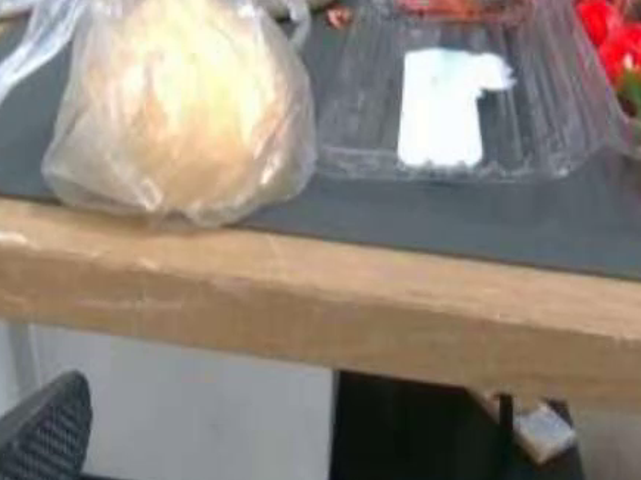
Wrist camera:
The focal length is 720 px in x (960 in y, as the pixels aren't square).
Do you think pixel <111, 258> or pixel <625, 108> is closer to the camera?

Pixel <111, 258> sits closer.

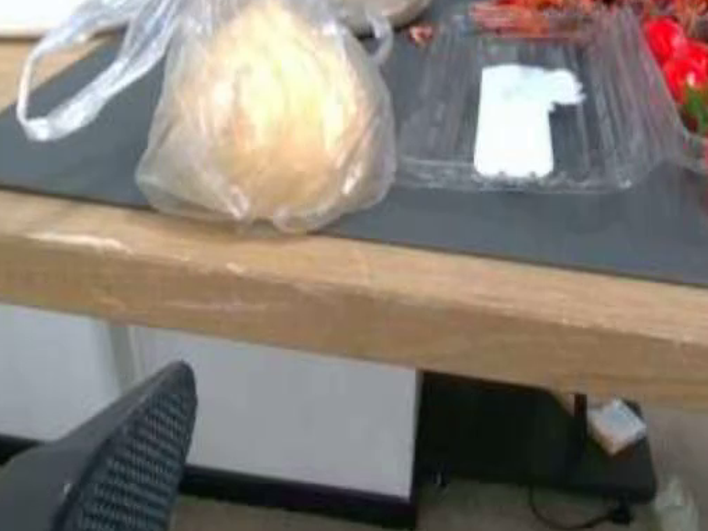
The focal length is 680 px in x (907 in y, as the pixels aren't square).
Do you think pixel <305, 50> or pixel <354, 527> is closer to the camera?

Pixel <305, 50> sits closer.

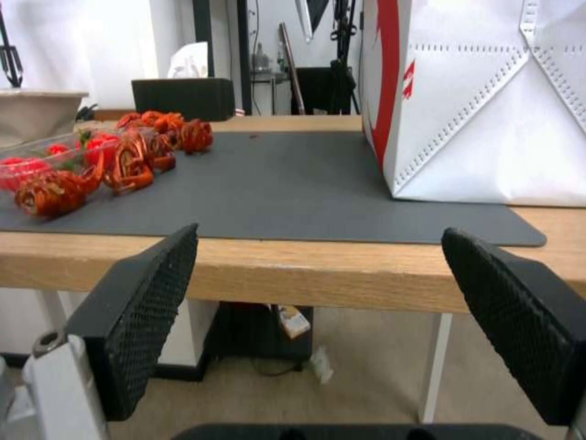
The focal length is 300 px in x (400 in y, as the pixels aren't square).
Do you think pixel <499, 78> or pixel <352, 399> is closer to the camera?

Pixel <499, 78> sits closer.

